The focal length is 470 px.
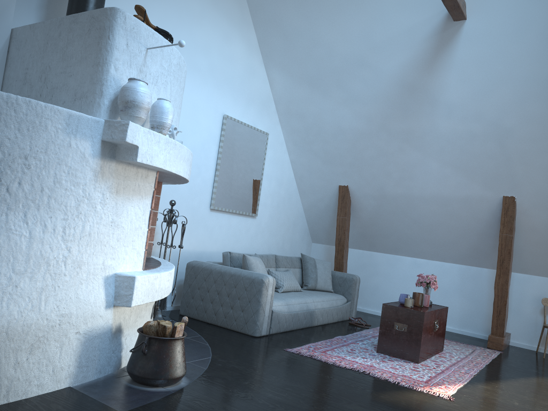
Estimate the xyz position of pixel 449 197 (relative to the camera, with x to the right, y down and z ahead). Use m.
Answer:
(2.29, -0.10, 6.19)

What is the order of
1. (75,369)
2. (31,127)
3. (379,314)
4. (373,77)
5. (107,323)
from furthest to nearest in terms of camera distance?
(379,314), (373,77), (107,323), (75,369), (31,127)

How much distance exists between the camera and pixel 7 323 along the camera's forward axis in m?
2.40

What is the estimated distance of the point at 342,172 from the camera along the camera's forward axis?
686 cm

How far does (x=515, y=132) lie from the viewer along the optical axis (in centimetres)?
529

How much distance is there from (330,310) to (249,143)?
2.41 metres

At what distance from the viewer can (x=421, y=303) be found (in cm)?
492

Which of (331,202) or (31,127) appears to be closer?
(31,127)

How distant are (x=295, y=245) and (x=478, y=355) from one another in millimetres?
3198

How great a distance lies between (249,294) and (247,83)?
2.92m

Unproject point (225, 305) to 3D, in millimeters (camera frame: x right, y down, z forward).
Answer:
(-498, 1032, 4879)

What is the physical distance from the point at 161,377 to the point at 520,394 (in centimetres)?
298

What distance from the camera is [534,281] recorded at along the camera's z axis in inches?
244

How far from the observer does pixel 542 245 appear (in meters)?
5.89

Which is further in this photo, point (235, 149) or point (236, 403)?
point (235, 149)

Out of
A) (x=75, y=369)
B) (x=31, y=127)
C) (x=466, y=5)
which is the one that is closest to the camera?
(x=31, y=127)

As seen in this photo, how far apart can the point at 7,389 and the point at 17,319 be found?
358mm

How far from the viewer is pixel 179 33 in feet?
17.1

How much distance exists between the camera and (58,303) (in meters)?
2.66

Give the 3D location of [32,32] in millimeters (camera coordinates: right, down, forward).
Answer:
(-1740, -1243, 3417)

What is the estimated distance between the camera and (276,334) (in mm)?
4923

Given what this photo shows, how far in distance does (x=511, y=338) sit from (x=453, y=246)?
1.38m

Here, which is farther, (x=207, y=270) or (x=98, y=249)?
(x=207, y=270)
